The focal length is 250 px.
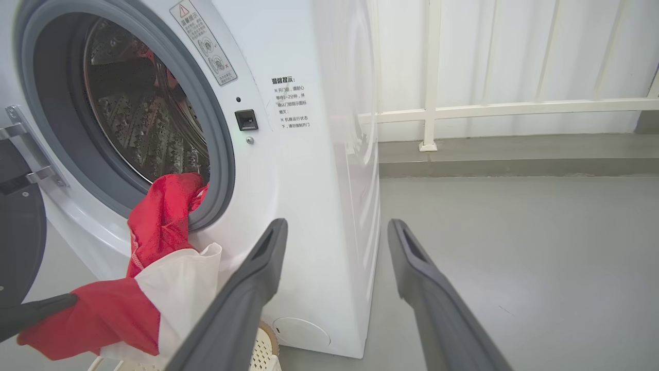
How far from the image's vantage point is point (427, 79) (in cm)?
89.5

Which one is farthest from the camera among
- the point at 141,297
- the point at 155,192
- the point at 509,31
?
the point at 509,31

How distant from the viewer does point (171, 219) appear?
0.37 metres

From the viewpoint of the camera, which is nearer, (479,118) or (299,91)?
(299,91)

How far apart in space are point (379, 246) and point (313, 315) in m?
0.33

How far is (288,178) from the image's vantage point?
10.23 inches

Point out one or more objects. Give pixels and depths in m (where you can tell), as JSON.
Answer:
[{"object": "washing machine door", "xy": [18, 242]}, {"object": "metal hinge", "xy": [41, 174]}, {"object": "drum", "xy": [138, 119], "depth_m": 0.554}]

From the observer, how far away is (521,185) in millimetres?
822

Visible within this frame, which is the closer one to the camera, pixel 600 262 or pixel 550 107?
pixel 600 262

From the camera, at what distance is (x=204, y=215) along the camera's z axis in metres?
0.35

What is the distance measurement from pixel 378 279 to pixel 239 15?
54.3cm

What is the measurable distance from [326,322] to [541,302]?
0.42 metres

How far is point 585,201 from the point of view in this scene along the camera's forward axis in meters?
0.70

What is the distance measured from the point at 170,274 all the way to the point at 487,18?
3.592ft

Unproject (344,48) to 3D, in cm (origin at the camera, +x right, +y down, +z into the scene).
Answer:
(1.4, -16.3, 26.0)

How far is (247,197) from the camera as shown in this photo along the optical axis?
1.025ft

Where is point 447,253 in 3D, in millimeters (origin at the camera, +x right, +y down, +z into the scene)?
(289, 119, 631)

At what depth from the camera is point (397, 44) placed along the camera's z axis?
34.72 inches
